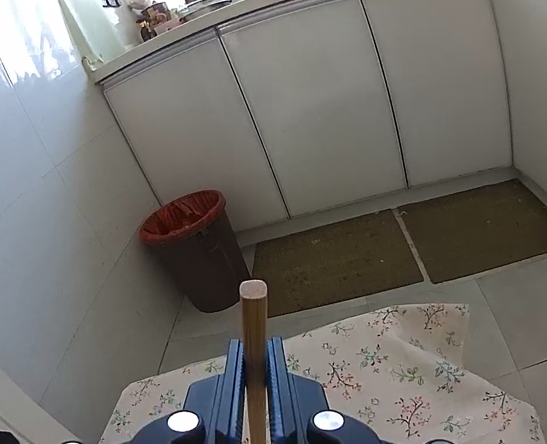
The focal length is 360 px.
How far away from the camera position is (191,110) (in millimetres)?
1023

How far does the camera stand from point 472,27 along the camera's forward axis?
2.732 ft

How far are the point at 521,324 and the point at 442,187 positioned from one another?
1.923 feet

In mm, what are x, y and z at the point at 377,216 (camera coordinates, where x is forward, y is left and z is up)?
(1198, -352, 23)

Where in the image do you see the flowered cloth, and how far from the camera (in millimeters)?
(410, 404), 377 millimeters

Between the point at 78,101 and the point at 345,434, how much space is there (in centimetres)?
104.9

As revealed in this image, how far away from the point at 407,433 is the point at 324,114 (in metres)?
0.868

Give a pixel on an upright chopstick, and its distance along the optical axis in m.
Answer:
(255, 345), 0.101 m

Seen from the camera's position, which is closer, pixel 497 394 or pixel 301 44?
pixel 497 394

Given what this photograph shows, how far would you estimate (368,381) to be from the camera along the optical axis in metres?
0.419

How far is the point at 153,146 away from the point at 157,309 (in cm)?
50.3

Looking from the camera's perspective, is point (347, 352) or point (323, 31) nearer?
point (347, 352)

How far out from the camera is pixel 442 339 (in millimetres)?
495

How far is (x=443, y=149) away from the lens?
104.7 centimetres

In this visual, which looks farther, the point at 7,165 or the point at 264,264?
the point at 264,264

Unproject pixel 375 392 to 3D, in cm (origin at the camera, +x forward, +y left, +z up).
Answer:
(40.3, -12.9, -20.8)

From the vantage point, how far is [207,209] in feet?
3.585

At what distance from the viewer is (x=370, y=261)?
1.023 meters

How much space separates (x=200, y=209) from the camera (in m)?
1.105
